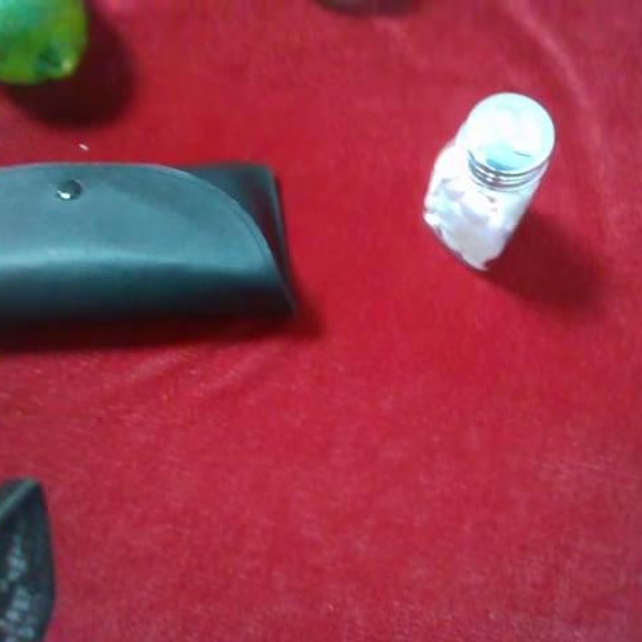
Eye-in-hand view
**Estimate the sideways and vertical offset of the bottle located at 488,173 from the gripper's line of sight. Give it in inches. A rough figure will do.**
2 in right and 0 in up.

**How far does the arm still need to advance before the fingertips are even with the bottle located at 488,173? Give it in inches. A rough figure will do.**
Approx. 7 in.

